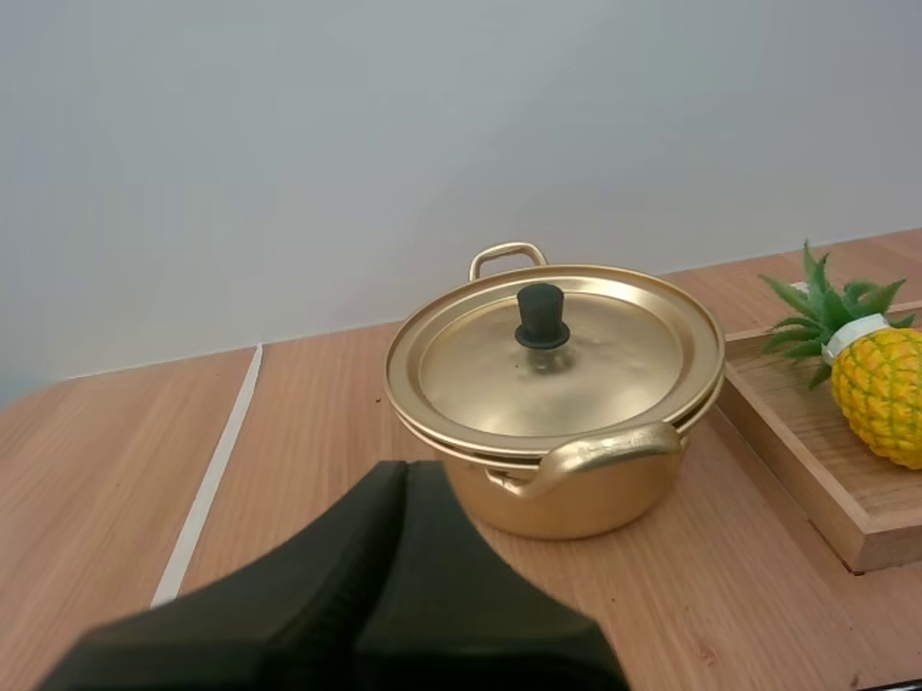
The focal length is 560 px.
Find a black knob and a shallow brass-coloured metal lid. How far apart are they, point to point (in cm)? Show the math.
Black knob: pixel (542, 331), depth: about 27.8 cm
Shallow brass-coloured metal lid: pixel (641, 356), depth: about 26.9 cm
Offset across the image: about 4.8 cm
Depth offset = 27.8 - 26.9 = 0.9 cm
Straight-line distance = sqrt(offset across the image^2 + depth offset^2) = sqrt(4.8^2 + 0.9^2) = 4.9 cm
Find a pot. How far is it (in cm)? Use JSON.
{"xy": [558, 385], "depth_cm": 25.6}
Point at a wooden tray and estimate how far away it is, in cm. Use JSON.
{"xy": [862, 500], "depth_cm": 25.7}
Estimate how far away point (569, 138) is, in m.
0.440
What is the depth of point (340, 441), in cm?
36.5
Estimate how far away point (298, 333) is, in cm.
50.1
